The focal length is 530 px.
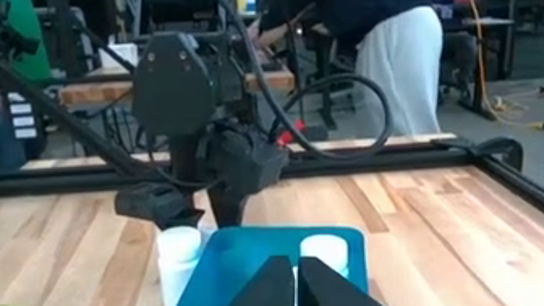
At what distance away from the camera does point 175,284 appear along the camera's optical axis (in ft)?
1.410

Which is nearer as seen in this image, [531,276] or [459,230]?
[531,276]

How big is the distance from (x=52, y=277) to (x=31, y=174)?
332 millimetres

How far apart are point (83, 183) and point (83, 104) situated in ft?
3.278

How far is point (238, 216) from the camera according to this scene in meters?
0.541

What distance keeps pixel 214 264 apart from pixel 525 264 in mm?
299

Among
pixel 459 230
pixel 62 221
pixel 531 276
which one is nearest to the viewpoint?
pixel 531 276

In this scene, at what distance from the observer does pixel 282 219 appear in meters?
0.638

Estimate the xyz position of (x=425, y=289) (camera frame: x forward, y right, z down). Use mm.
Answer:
(469, 137, 123)

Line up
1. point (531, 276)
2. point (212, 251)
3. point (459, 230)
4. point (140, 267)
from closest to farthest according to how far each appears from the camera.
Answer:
point (212, 251) → point (531, 276) → point (140, 267) → point (459, 230)

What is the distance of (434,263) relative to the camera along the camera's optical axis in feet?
1.688

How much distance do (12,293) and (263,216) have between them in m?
0.296

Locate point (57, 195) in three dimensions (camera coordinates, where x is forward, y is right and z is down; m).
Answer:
(0.754, -0.314, 0.062)

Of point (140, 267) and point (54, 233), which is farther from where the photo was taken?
point (54, 233)

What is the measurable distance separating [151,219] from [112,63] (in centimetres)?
165.3

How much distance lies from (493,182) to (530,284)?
0.276m

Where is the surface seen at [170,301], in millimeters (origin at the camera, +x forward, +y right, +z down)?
(438, -87, 127)

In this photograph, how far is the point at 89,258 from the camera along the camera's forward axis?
555 mm

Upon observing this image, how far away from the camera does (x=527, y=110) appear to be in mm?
4540

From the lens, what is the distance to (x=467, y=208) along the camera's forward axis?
0.644 m

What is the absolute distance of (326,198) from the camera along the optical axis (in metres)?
0.697

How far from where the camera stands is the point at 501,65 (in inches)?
191.71
